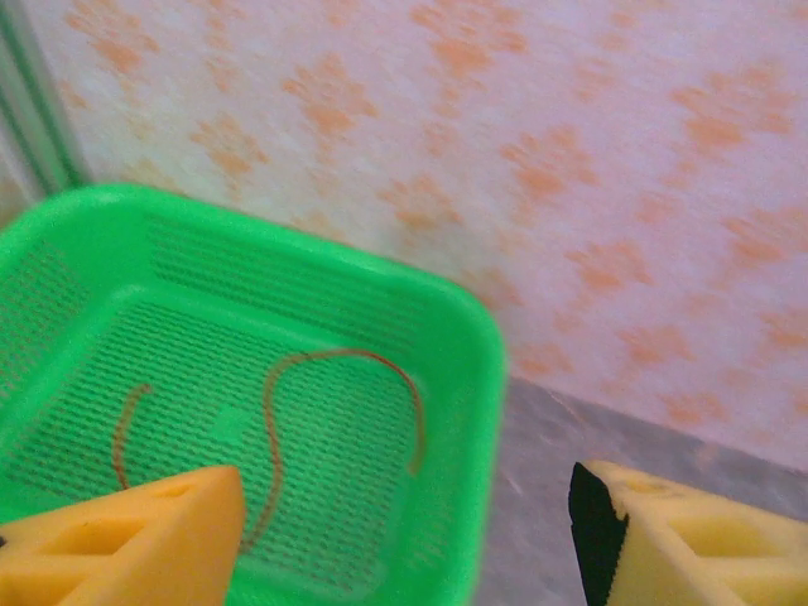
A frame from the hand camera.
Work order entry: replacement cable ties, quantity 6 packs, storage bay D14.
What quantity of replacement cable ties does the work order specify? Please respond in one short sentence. The work order specifies 6 packs of replacement cable ties.
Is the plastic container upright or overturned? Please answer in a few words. It is upright.
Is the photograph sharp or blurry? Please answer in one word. Blurry
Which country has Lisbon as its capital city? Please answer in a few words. Portugal
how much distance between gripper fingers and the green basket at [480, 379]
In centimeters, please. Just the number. 27.5
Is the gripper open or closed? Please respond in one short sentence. The gripper is open.
